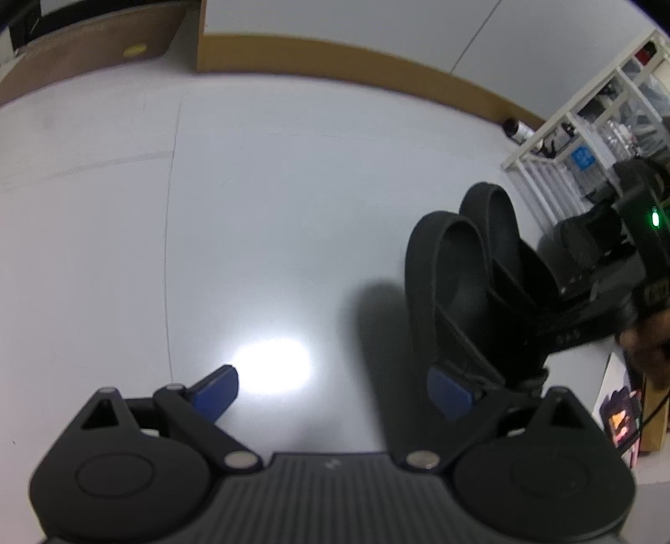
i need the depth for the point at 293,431 278 mm, roughly.
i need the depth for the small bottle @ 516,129 628 mm, roughly.
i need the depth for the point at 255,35 367 mm, roughly.
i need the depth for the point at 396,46 431 mm, roughly.
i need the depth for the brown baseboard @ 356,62 463 mm, roughly.
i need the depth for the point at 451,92 553 mm, roughly.
